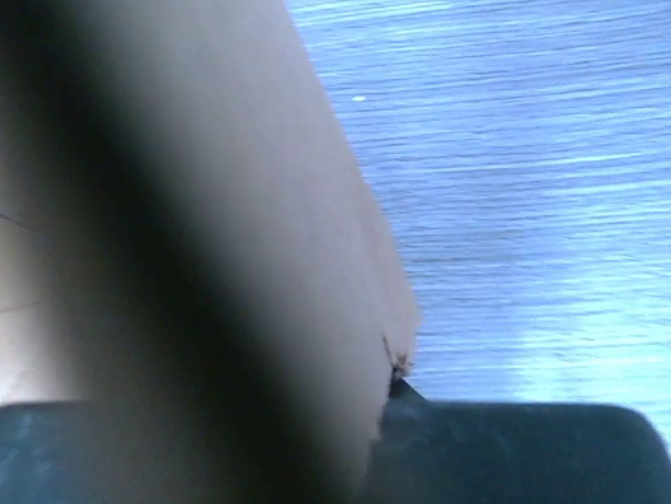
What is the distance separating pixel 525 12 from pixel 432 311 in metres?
0.12

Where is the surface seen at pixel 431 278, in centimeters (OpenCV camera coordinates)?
(3.5, 1.0, 18.2)

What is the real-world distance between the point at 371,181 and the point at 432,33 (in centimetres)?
6.4

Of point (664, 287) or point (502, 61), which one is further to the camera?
point (502, 61)

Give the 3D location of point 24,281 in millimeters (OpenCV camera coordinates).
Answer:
(-127, 12, 204)

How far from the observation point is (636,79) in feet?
0.60

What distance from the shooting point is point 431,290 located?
0.596ft

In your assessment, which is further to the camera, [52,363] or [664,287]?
[52,363]

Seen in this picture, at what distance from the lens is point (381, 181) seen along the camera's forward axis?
19.0 centimetres

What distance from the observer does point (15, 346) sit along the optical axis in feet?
0.66

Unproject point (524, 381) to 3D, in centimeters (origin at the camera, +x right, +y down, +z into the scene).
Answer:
(6.6, 4.5, 17.2)

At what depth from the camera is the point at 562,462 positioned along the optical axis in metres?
0.03

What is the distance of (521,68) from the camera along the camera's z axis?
18.9cm

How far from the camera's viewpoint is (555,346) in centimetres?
17.2

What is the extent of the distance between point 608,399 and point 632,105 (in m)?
0.11

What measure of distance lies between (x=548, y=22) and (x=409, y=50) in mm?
53

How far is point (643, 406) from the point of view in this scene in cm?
16.5

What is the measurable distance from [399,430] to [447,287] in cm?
15.2

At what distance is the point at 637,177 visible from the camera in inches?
6.96

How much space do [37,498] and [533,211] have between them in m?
0.18

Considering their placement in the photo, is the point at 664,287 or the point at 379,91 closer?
the point at 664,287
